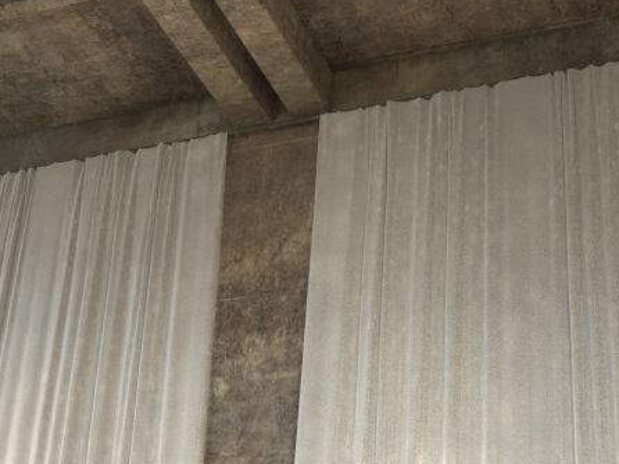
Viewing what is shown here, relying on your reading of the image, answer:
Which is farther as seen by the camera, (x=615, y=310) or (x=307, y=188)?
(x=307, y=188)

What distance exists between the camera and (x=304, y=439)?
1122cm

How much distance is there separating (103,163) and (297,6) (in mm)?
2984

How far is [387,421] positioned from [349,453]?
0.47m

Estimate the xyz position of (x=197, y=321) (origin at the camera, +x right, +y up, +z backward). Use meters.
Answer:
(-1.13, -0.91, -12.34)

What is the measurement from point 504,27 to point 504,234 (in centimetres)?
245

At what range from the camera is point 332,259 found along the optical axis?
12.1 metres

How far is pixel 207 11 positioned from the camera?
40.2 feet

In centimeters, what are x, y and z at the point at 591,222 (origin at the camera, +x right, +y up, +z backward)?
(259, 8, -1121)

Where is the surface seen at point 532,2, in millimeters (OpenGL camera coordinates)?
(2235, 2295, -12381)

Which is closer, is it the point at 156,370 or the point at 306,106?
the point at 156,370

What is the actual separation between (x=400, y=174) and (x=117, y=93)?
12.3ft

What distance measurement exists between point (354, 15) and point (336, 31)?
0.31 meters

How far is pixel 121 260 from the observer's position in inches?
515

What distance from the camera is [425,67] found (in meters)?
13.1

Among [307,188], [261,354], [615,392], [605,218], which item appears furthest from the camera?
[307,188]

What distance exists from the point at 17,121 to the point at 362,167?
4.64 metres

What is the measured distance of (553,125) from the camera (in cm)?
1192

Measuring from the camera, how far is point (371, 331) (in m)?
11.5

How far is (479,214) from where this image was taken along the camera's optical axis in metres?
11.8

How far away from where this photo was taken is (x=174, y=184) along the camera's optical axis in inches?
526

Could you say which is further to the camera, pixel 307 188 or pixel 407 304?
pixel 307 188

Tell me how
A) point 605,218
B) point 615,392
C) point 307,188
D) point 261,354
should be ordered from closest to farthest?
point 615,392 → point 605,218 → point 261,354 → point 307,188
